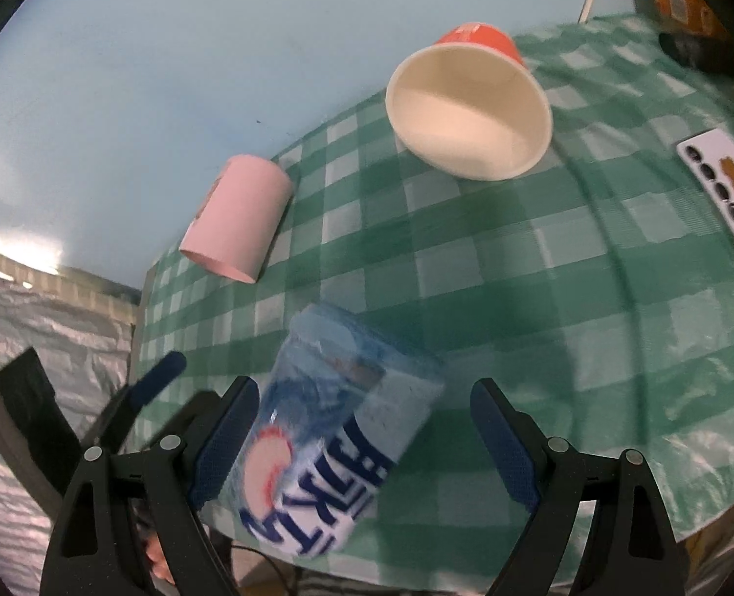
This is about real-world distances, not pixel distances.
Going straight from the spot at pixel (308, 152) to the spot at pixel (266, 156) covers 77 millimeters.
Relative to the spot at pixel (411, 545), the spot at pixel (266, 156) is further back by 205 millimeters.
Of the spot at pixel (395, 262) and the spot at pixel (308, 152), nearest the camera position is the spot at pixel (395, 262).
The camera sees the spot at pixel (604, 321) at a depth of 106 millimeters.
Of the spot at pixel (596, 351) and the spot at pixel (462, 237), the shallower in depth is the spot at pixel (596, 351).
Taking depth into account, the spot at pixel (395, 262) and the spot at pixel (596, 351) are 122 millimeters apart.
